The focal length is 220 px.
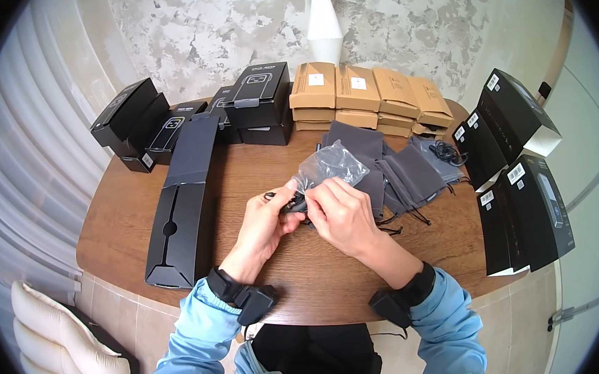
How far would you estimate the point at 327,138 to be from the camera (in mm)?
423

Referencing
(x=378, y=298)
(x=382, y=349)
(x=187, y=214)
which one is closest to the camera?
(x=378, y=298)

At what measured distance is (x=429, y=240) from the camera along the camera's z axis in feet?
1.062

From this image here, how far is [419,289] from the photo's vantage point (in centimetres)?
22.2

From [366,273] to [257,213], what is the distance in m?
0.194

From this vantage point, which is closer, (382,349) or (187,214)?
(187,214)

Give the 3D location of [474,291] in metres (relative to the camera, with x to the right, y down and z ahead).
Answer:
(0.315, 0.187, 0.253)

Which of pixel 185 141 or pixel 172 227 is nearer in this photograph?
pixel 172 227

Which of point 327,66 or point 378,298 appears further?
point 327,66

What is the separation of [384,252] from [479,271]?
0.246 meters

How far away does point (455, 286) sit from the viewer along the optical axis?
220 millimetres

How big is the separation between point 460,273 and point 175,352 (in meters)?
0.470

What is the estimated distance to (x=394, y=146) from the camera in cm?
44.3

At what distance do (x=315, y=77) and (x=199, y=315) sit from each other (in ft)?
1.532

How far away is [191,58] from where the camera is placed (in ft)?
3.966

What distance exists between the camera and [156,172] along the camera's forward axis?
1.485 feet

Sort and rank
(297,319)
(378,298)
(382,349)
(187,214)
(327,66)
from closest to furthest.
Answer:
(378,298)
(297,319)
(187,214)
(327,66)
(382,349)

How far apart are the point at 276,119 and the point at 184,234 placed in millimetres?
265

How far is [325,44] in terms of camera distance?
3.036 ft

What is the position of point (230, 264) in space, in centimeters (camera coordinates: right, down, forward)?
(-8.8, 9.8, 24.9)

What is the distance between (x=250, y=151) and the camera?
463 millimetres

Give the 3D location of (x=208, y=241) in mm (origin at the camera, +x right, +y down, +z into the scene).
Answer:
(-155, 93, 337)

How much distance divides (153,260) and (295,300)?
0.230 metres
